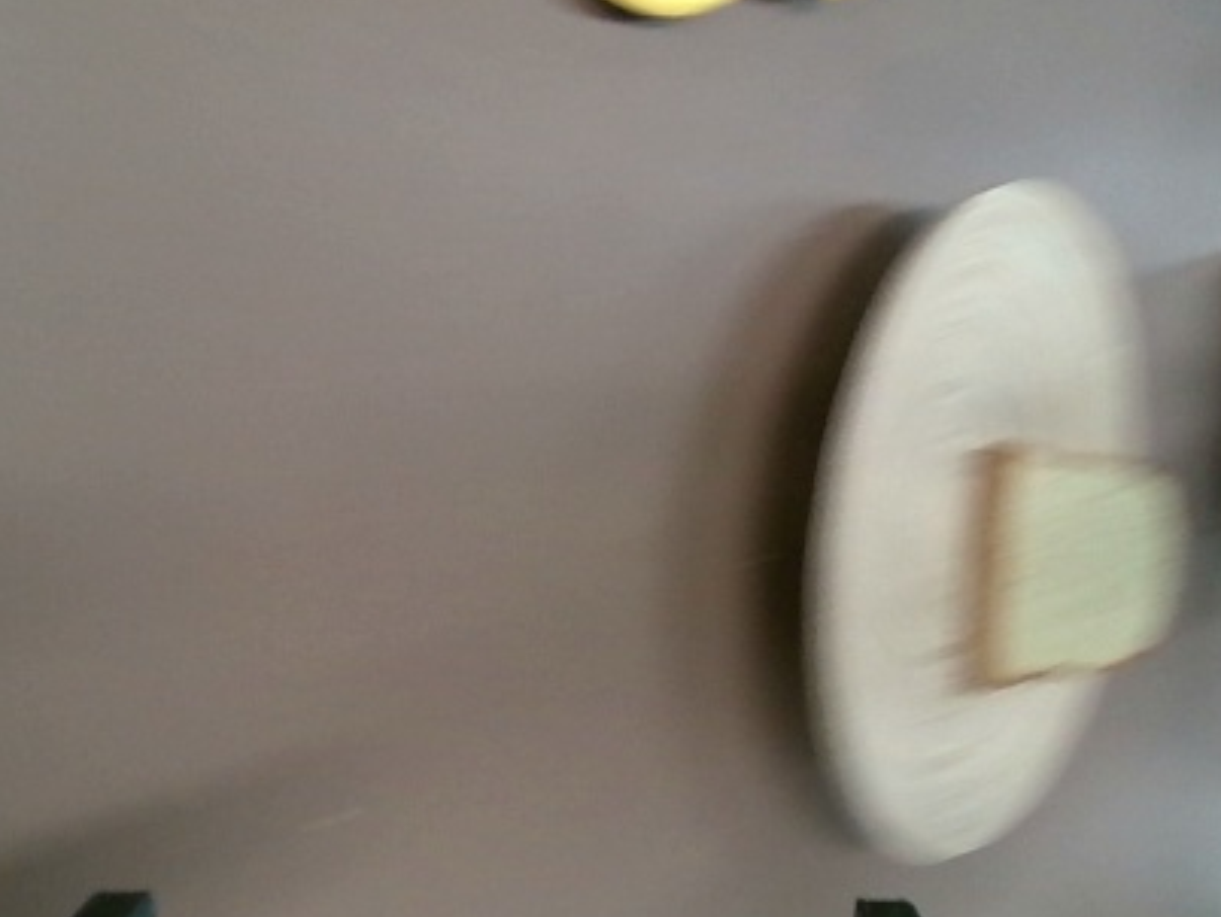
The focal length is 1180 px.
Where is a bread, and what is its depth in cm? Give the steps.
Position in the image: (1082, 532)
Edges: (1075, 673), (1083, 457)
Size in pixels = sqrt((1083 - 1075)^2 + (673 - 457)^2) = 216 px
True size: about 10.8 cm
Distance from the camera = focal length * true size / size in pixels = 1180 * 10.8 / 216 = 59.0 cm
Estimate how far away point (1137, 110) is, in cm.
67.8
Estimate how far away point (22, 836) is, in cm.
25.7
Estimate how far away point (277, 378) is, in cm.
29.2
